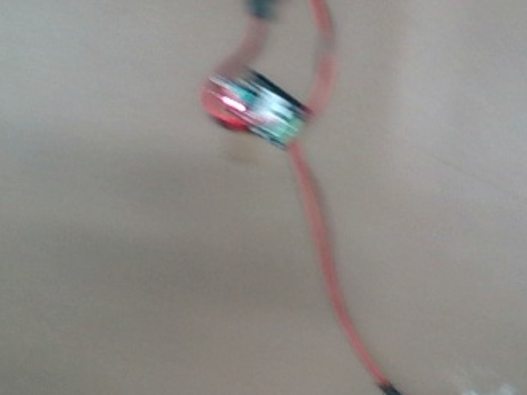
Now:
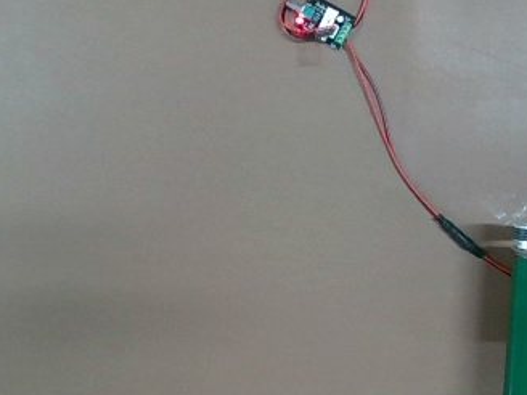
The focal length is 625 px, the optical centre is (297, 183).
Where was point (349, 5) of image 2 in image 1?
[301, 92]
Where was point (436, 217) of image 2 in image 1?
[382, 384]
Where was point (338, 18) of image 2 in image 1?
[283, 108]
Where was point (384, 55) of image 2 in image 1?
[341, 163]
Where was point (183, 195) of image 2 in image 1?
[68, 302]
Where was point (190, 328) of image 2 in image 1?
out of view
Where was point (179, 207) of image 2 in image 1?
[60, 317]
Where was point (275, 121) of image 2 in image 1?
[189, 228]
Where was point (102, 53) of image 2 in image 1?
out of view
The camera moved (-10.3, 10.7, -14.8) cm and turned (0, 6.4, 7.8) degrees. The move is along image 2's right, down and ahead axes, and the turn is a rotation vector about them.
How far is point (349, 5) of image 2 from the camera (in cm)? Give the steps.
In image 1: (301, 92)
Lens distortion: small
Corrected for the turn = (301, 92) rotated by (0, -6.4, -7.8) degrees = (219, 96)
Shift in x = 219 - 349 = -130 px
Pixels from centre = 219 - 297 = -78 px
Depth = (focal length * move right - pixels from centre * move ahead) / shift = (625 * (-10.3) - (-78) * (-14.8)) / (-130) = (-6437.5 - 1154.4) / (-130) = -7591.9 / (-130) = 58.4 cm
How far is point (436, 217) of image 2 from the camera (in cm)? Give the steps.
In image 1: (382, 384)
Lens distortion: small
Corrected for the turn = (382, 384) rotated by (0, -6.4, -7.8) degrees = (338, 373)
Shift in y = 373 - 217 = 156 px
Pixels from centre = 373 - 183 = 190 px
Depth = (focal length * move down - pixels from centre * move ahead) / shift = (625 * 10.7 - 190 * (-14.8)) / 156 = (6687.5 - (-2812)) / 156 = 9499.5 / 156 = 60.9 cm
